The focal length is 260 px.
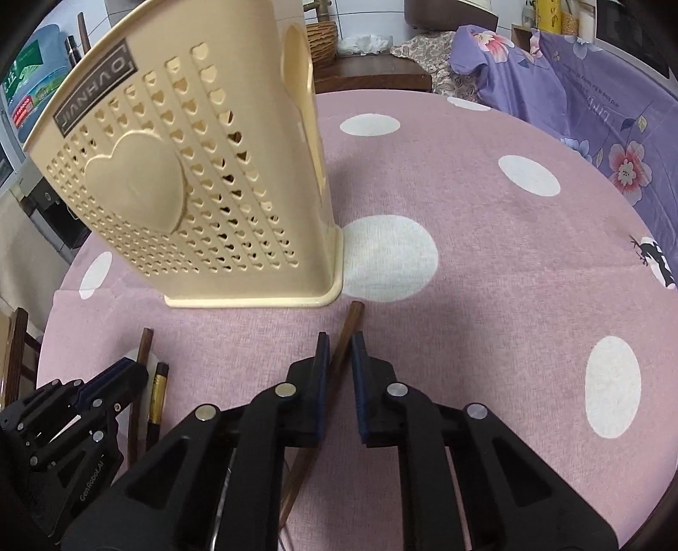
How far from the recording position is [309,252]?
4.44 inches

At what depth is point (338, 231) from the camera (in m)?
0.171

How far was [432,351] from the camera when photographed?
121 millimetres

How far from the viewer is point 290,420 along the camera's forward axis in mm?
69

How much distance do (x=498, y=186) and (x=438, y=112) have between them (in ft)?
0.560

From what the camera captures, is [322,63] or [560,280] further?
[322,63]

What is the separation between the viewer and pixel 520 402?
0.314 feet

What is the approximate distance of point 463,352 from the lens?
0.386 feet

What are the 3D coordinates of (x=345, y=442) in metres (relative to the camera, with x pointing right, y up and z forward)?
(0.002, -0.078, 0.102)

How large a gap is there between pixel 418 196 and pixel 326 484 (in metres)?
0.194

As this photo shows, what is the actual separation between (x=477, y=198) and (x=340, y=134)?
0.169 m

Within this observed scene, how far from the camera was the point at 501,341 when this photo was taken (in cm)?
11.6

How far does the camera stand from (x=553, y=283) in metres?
0.128

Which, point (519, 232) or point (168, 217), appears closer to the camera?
point (168, 217)

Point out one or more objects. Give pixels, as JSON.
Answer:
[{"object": "purple floral cloth", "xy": [593, 97]}]

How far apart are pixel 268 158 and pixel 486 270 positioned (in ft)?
0.447

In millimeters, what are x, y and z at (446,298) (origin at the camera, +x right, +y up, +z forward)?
(60, -14, 137)

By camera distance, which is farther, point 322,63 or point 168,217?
point 322,63
